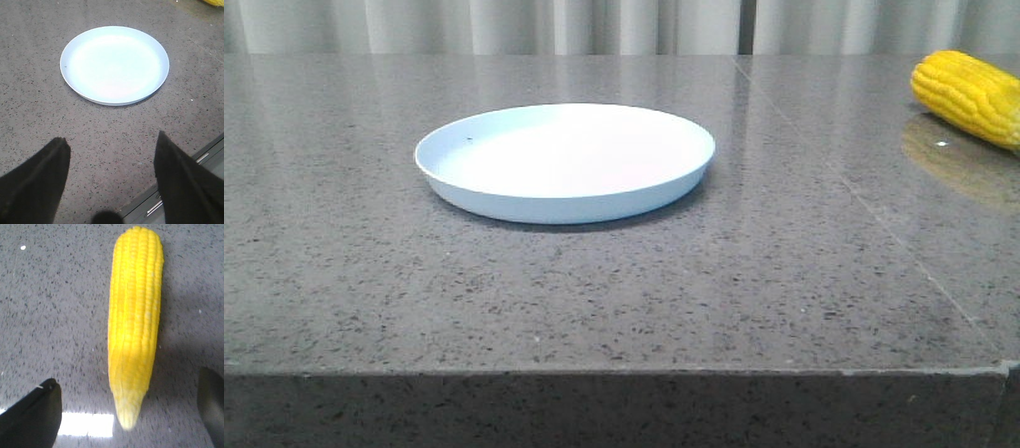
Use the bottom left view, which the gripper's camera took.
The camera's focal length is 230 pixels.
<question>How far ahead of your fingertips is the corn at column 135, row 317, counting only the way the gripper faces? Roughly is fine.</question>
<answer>10cm.</answer>
